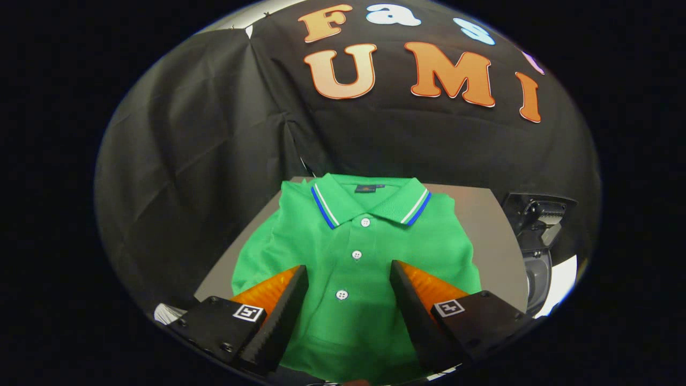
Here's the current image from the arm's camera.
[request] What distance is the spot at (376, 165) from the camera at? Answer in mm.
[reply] Approximately 861 millimetres.
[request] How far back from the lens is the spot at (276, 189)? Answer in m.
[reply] Approximately 0.791 metres.
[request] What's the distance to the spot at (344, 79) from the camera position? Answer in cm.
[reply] Approximately 58.2 centimetres.
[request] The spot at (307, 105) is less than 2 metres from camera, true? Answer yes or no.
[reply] Yes.
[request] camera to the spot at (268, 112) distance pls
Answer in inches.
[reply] Approximately 25.9 inches.
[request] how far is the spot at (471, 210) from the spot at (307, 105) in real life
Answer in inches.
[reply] Approximately 32.9 inches.
